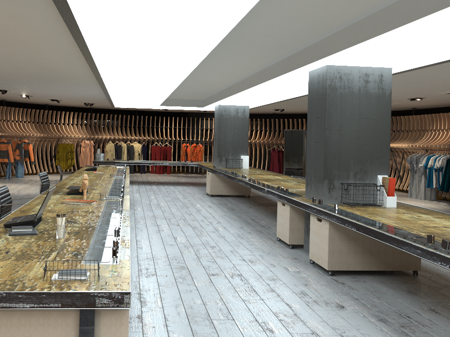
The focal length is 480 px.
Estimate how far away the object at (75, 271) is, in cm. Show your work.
Endpoints: (43, 270), (99, 270)
Actual size ≈ 30.8 cm
Size in the image = 99 - 43 = 56 px
Distance from the camera = focal length * actual size / size in the image = 480 * 30.8 / 56 = 264.0 cm
